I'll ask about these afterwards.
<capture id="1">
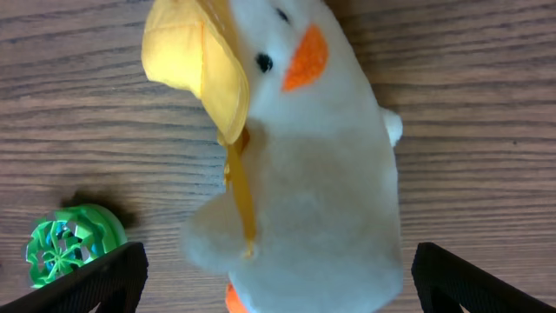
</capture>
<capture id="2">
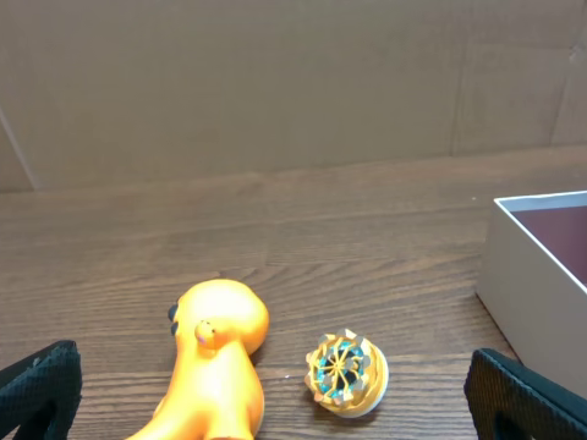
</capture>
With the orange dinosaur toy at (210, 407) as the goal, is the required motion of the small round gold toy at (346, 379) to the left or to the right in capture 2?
left
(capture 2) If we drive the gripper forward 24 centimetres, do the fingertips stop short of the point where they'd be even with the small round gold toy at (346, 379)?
nope
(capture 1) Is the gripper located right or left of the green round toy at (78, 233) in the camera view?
right
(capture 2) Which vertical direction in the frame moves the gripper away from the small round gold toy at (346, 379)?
up
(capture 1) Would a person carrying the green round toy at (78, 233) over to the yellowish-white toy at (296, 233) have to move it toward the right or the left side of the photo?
right
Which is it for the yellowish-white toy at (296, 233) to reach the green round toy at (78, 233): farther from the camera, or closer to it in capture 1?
farther
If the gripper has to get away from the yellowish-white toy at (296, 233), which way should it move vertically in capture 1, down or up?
down
